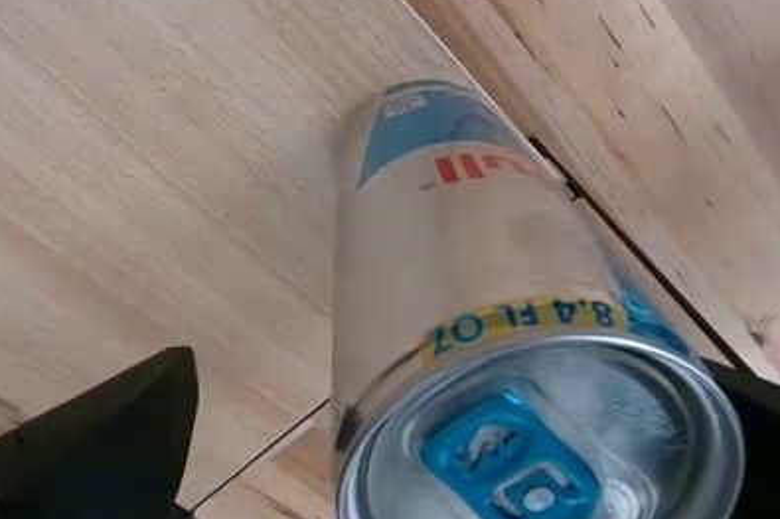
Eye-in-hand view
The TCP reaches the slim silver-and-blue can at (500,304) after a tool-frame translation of 0.4 cm to the right, 2.4 cm up and 2.5 cm back.
